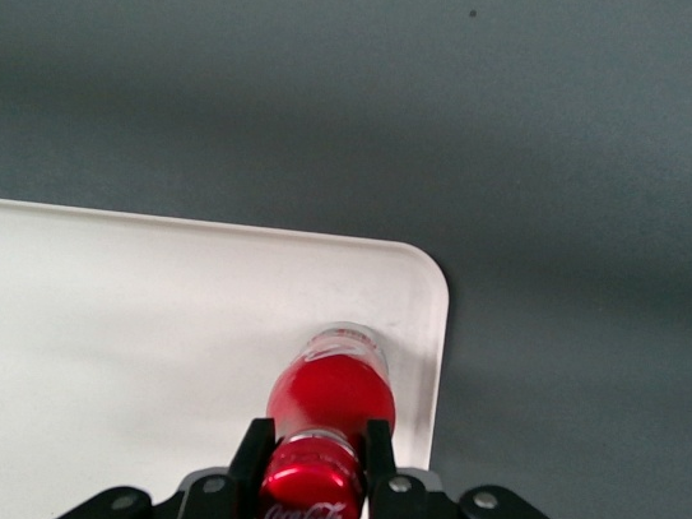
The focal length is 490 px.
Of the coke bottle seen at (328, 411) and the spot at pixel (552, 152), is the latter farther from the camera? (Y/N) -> Y.
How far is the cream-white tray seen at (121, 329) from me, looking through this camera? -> Its depth is about 31.6 cm.
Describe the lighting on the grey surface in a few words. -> Dim and uneven, with soft shadows
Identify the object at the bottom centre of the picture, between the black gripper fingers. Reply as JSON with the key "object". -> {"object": "Coca-Cola bottle"}
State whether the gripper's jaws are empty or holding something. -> Holding something
